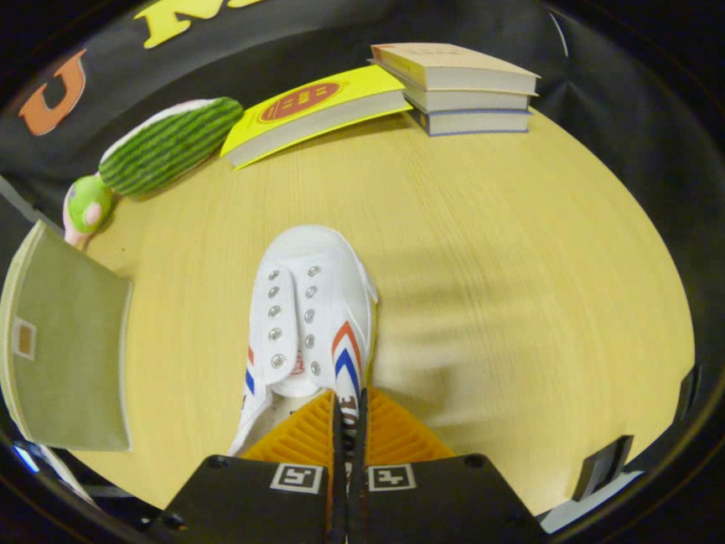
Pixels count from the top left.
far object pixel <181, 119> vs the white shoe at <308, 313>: pixel <181, 119>
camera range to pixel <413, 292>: 21.2 cm
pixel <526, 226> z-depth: 22.8 cm
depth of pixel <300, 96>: 33.6 cm
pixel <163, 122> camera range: 26.5 cm
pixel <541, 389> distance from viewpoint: 15.5 cm
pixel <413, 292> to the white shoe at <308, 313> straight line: 9.1 cm
